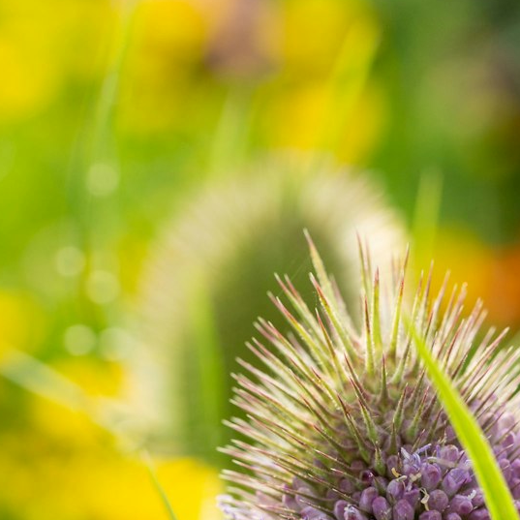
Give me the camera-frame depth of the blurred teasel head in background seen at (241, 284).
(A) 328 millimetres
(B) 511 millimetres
A
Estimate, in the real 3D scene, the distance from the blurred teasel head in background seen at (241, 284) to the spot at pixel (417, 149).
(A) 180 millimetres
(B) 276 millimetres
B
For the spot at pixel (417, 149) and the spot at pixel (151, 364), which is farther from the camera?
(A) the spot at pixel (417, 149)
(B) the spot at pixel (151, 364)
A
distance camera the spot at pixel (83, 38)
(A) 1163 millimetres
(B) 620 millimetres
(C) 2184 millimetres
B
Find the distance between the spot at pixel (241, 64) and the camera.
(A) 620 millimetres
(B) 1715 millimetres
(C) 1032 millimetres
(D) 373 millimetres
A
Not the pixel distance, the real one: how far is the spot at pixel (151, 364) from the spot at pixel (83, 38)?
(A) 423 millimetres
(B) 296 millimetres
B
